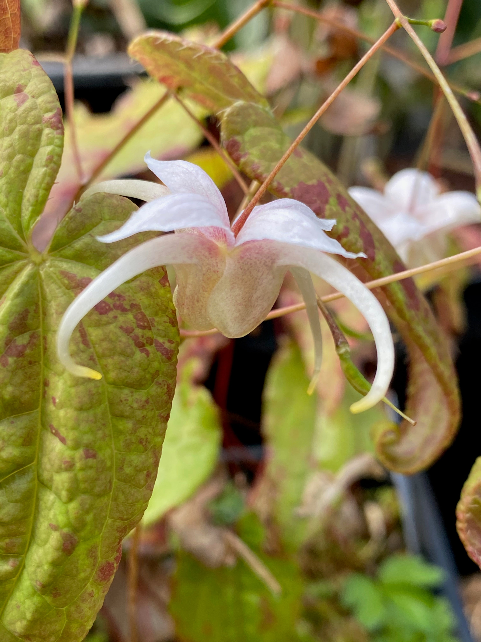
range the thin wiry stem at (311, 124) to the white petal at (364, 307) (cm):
2.6
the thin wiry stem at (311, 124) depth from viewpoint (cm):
9.1
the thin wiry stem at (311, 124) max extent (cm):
2.9
